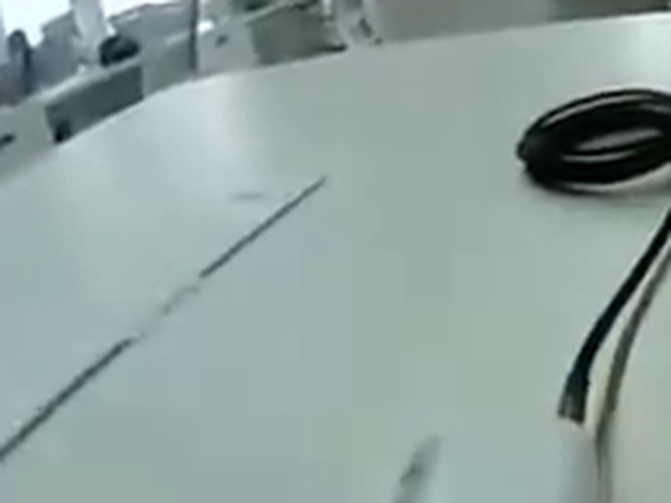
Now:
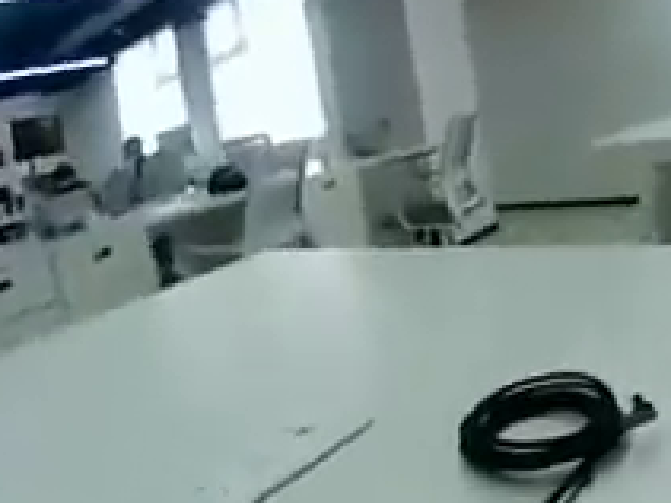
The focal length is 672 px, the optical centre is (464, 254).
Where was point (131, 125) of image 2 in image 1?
[14, 20]
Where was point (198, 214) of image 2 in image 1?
[94, 86]
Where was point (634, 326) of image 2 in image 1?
[586, 73]
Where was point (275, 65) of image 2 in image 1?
out of view
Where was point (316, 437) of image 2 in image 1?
[266, 201]
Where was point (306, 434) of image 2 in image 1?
[254, 200]
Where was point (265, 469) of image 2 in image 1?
[220, 237]
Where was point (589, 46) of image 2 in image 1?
out of view
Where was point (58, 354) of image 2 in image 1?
out of view
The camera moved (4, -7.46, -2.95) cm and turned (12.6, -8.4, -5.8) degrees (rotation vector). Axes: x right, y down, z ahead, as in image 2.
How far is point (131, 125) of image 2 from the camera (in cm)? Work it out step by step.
In image 1: (14, 20)
Lens distortion: too large to triangulate
Estimated depth ≈ 597.9 cm
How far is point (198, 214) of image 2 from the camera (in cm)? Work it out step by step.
In image 1: (94, 86)
Lens distortion: too large to triangulate
Estimated depth ≈ 262.6 cm
